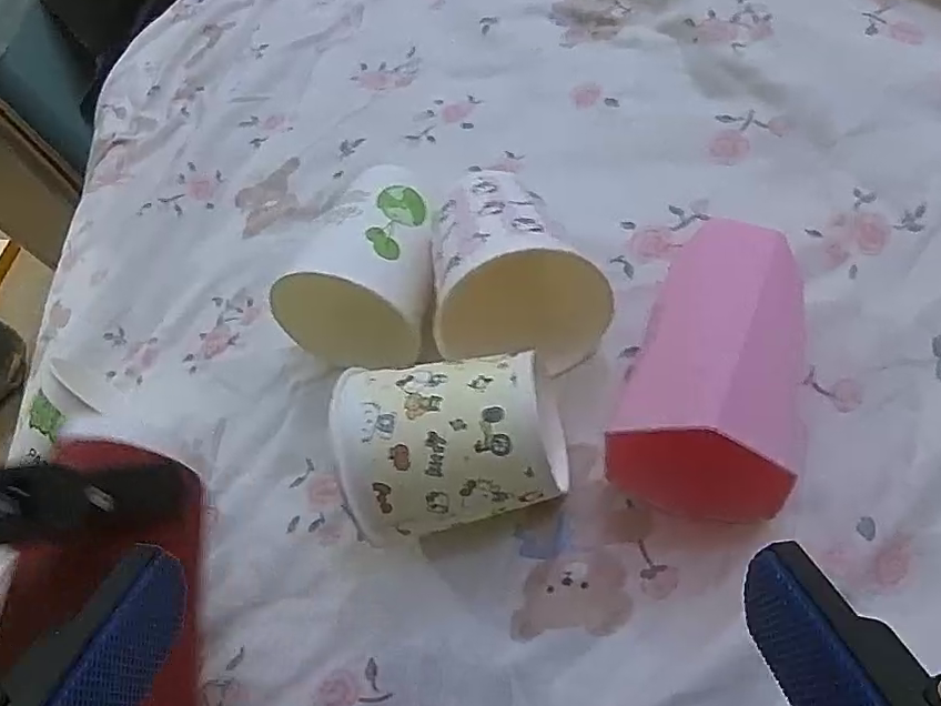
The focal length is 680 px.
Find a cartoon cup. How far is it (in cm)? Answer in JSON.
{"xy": [446, 451], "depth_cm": 22.3}
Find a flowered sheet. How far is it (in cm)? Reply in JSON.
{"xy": [879, 150], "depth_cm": 25.9}
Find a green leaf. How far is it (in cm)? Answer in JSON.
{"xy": [402, 205], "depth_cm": 30.4}
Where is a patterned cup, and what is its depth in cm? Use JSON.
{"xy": [515, 273], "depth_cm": 24.2}
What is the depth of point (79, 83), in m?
0.610
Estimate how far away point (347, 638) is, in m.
0.257
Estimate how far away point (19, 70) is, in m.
0.527
